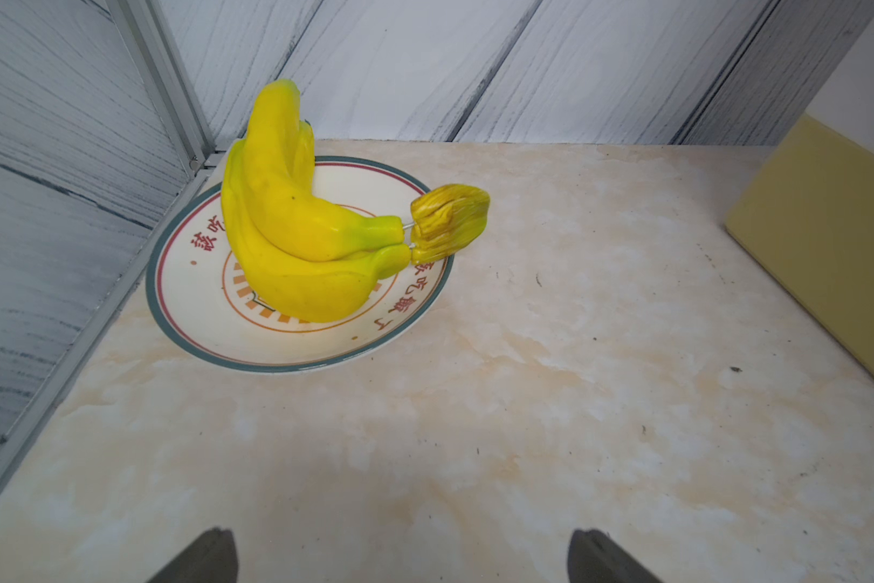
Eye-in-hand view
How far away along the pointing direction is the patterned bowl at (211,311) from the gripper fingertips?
About 139 millimetres.
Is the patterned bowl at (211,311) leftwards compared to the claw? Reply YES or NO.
YES.
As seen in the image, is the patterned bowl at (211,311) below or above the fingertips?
Above.
